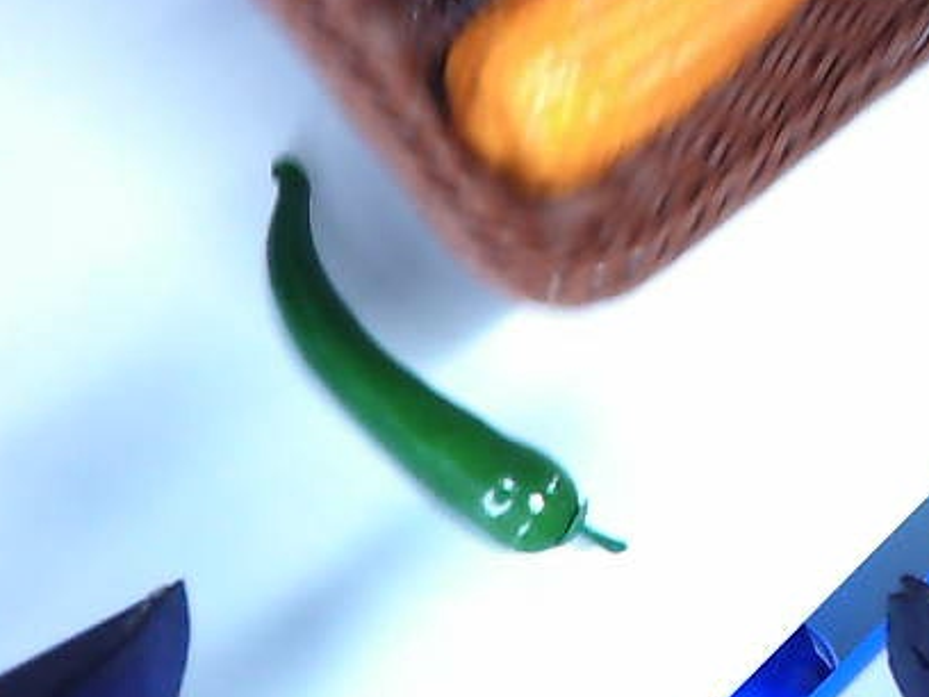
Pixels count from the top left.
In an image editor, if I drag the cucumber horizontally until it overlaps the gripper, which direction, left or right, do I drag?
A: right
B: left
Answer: A
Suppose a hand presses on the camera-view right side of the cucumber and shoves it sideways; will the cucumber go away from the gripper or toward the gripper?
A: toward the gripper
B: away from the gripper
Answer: B
